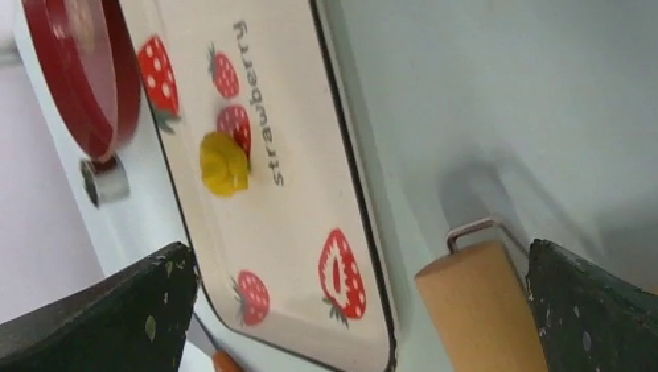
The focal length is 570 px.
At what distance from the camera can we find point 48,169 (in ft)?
3.14

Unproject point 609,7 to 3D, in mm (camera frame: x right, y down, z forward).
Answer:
(91, -58, 178)

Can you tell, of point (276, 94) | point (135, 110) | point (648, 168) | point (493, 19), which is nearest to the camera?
point (648, 168)

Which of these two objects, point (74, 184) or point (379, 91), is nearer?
point (379, 91)

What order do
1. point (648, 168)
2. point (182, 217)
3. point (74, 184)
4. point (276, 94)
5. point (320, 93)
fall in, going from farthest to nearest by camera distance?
point (74, 184) > point (182, 217) > point (276, 94) > point (320, 93) > point (648, 168)

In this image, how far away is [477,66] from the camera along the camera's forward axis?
227mm

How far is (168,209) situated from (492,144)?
0.42m

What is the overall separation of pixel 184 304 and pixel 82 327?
50mm

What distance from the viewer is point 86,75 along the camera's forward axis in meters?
0.68

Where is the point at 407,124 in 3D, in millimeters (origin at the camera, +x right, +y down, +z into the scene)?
(38, -29, 269)

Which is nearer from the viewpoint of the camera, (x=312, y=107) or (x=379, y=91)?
(x=379, y=91)

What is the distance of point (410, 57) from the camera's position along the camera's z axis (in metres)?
0.25

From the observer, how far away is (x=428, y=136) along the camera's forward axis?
0.26 meters

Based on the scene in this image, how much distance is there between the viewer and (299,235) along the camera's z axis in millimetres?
383

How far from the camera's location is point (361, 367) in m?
0.37

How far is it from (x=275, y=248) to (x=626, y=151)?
27.3cm

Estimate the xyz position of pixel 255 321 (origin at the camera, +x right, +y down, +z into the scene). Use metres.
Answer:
(-0.061, 0.113, 0.482)

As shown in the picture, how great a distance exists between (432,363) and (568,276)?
206 millimetres

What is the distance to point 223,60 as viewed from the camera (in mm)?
398

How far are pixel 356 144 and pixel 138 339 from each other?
0.670 feet

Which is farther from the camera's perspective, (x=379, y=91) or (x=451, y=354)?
(x=379, y=91)

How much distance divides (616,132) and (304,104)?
0.18 m

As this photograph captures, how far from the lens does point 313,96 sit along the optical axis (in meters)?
0.32
